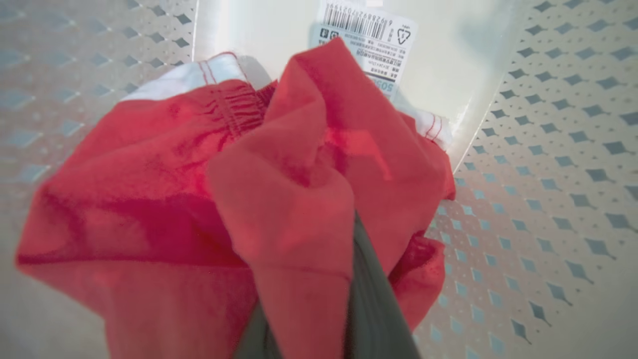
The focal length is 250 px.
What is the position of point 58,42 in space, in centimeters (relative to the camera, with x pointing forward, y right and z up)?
(8.5, -9.8, 4.9)

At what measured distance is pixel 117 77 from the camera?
0.368ft

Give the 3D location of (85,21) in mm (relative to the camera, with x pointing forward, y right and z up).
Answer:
(92, -94, 61)

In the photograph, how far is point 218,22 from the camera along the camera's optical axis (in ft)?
0.455

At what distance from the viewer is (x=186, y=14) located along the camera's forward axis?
0.418 feet

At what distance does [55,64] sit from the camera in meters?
0.086

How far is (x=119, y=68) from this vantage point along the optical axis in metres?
0.112

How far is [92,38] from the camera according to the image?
9.7 centimetres

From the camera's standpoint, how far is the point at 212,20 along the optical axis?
13.7 centimetres

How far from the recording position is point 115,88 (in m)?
0.113

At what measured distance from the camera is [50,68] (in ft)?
0.278

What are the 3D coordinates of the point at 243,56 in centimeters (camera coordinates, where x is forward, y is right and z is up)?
(14.7, -4.6, 7.0)
